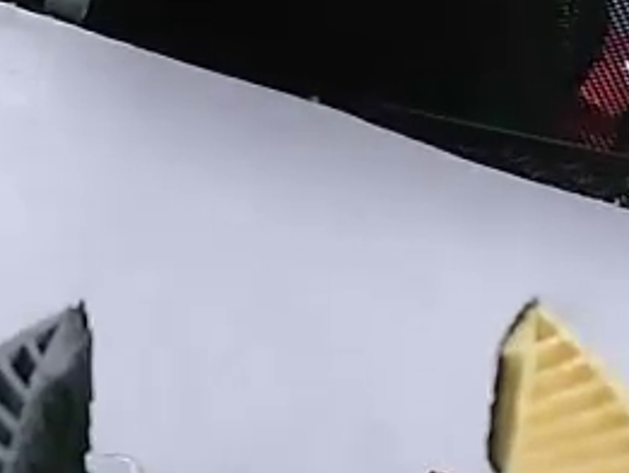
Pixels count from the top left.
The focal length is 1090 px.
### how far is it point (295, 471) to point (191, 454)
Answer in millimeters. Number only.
34

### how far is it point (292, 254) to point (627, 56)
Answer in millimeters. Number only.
342

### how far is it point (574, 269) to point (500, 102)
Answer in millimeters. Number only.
241

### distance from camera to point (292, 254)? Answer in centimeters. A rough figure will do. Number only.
44

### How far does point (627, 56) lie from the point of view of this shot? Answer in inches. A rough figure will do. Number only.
27

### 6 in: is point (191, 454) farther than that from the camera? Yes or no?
Yes.

